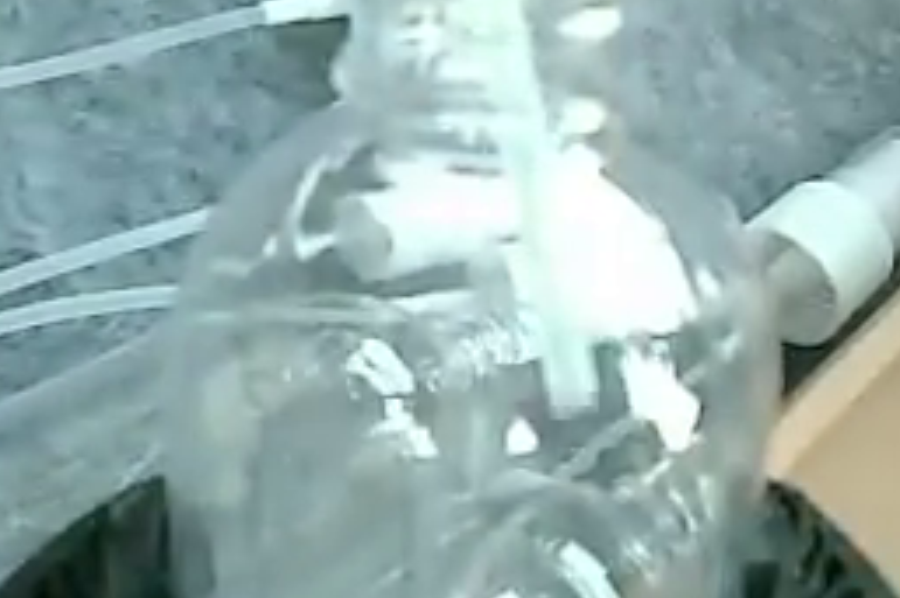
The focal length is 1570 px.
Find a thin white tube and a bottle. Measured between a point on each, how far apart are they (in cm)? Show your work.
Thin white tube: pixel (103, 302), depth ≈ 23.4 cm
Bottle: pixel (464, 589), depth ≈ 11.9 cm
Offset in the image plane ≈ 5.8 cm
Depth offset = 23.4 − 11.9 = 11.5 cm
Total distance = √(offset in the image plane² + depth offset²) = √(5.8² + 11.5²) = 12.9 cm
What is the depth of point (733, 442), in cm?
12.4
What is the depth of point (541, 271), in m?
0.119
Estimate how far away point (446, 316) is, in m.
0.119
